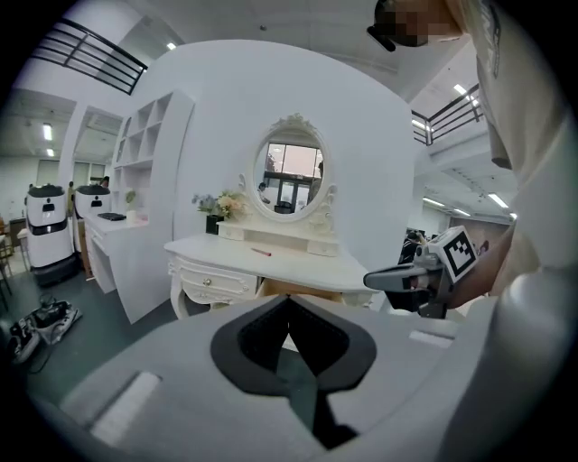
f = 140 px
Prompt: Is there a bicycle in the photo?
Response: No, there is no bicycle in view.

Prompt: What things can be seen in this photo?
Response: There is a white dressing table with drawers and an oval mirror, a red pen, flowers in a dark pot, a white shelf unit, white robots, shoes on the floor, railings, a black gripper, a person and a handheld device with a square marker.

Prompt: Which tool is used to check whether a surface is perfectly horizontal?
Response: A spirit level

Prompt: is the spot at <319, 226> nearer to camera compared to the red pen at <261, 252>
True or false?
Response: false

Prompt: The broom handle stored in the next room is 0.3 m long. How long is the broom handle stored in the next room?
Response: 0.3 m

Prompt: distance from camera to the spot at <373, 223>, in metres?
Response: 0.842 metres or so.

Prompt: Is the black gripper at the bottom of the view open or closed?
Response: The gripper looks closed, with its fingertips meeting.

